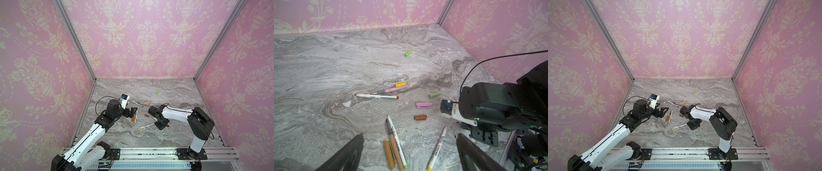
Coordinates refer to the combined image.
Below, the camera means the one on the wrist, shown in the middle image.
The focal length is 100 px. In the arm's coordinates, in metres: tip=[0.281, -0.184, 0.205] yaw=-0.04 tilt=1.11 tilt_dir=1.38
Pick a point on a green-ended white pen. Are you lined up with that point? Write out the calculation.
Green-ended white pen: at (398, 142)
Spot straight below the gripper: (388, 150)
Error right in the image ≈ 0.023 m
Error up in the image ≈ 0.017 m
Image right, in the arm's axes = (cos(yaw), sin(yaw)) = (cos(-0.04), sin(-0.04)) = (0.999, -0.040)
Image up, in the arm's axes = (-sin(yaw), cos(yaw)) = (0.040, 0.999)
Move = error right × image right + error up × image up = 0.023 × (0.999, -0.040) + 0.017 × (0.040, 0.999) = (0.024, 0.016) m
New position = tip + move = (0.281, -0.184) + (0.024, 0.016) = (0.305, -0.168) m
Length of the move = √(0.024² + 0.016²) = 0.029 m
Lined up (within 0.02 m)? 0.029 ≥ 0.02, so no
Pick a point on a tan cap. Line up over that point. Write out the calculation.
Tan cap: at (389, 155)
Spot straight below the gripper: (388, 150)
Error right in the image ≈ 0.003 m
Error up in the image ≈ -0.009 m
Image right, in the arm's axes = (cos(yaw), sin(yaw)) = (cos(-0.04), sin(-0.04)) = (0.999, -0.040)
Image up, in the arm's axes = (-sin(yaw), cos(yaw)) = (0.040, 0.999)
Move = error right × image right + error up × image up = 0.003 × (0.999, -0.040) + (-0.009) × (0.040, 0.999) = (0.003, -0.009) m
New position = tip + move = (0.281, -0.184) + (0.003, -0.009) = (0.284, -0.193) m
Length of the move = √(0.003² + (-0.009)²) = 0.009 m
Lined up to begin with (within 0.02 m)? 0.009 < 0.02, so yes
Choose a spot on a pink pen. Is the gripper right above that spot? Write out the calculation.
Pink pen: at (393, 89)
Spot straight below the gripper: (388, 150)
Error right in the image ≈ -0.005 m (measured parallel to the ground, though from here the point appears right of the landing spot)
Error up in the image ≈ 0.166 m
Image right, in the arm's axes = (cos(yaw), sin(yaw)) = (cos(-0.04), sin(-0.04)) = (0.999, -0.040)
Image up, in the arm's axes = (-sin(yaw), cos(yaw)) = (0.040, 0.999)
Move = error right × image right + error up × image up = -0.005 × (0.999, -0.040) + 0.166 × (0.040, 0.999) = (0.002, 0.166) m
New position = tip + move = (0.281, -0.184) + (0.002, 0.166) = (0.283, -0.018) m
Length of the move = √(0.002² + 0.166²) = 0.166 m
Lined up (within 0.02 m)? 0.166 ≥ 0.02, so no
